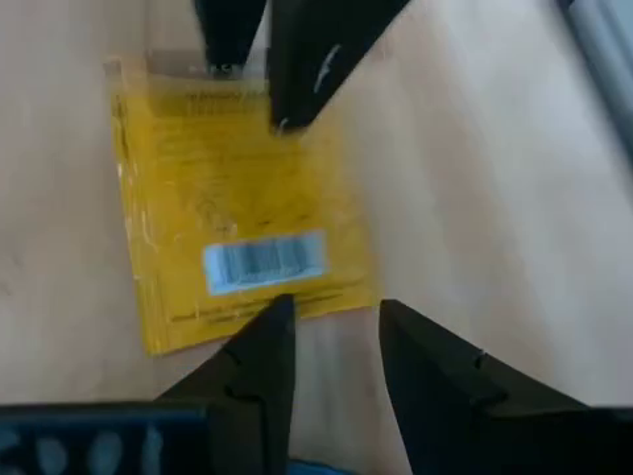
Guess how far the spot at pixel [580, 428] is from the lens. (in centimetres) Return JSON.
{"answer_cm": 4.2}
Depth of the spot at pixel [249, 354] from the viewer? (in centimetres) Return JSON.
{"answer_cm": 7.3}
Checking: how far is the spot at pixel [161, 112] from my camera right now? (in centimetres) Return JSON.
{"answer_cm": 11.5}
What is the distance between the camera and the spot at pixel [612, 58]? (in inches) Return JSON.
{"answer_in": 8.0}
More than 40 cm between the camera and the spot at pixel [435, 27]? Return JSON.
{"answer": false}
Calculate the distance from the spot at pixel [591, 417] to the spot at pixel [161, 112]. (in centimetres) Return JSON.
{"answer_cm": 11.3}
